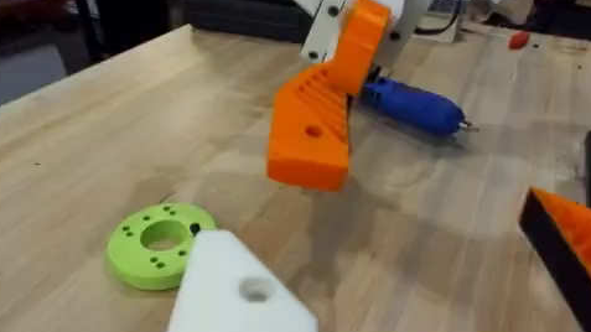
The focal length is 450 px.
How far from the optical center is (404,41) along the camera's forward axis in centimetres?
32.3

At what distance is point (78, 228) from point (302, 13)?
0.530 m

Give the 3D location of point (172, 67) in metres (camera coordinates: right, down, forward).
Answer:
(-0.192, -0.154, 0.723)

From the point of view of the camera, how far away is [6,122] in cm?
57.7

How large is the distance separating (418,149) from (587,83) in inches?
14.20

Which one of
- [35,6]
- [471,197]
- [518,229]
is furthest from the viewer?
[35,6]

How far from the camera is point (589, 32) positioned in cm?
158.3

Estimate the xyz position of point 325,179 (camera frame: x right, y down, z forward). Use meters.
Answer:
(0.015, 0.006, 0.219)

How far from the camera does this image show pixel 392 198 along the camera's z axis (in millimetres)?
452

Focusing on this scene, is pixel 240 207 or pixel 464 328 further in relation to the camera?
pixel 240 207

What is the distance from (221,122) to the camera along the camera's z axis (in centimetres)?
57.8

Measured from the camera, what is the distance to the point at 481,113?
60.1 cm

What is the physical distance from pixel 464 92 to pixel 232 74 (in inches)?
13.65

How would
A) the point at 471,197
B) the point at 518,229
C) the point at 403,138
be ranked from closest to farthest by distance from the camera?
1. the point at 518,229
2. the point at 471,197
3. the point at 403,138

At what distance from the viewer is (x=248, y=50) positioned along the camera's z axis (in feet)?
2.581

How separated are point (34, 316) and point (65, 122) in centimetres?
30.6

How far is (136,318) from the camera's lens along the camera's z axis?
1.098ft

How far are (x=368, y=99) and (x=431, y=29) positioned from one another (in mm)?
300

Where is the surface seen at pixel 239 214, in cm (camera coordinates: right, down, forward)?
(-5.3, 4.7, 43.1)

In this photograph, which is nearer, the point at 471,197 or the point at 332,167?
the point at 332,167

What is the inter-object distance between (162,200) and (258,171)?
0.103 meters

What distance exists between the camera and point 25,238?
407 millimetres

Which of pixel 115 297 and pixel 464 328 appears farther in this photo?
pixel 115 297
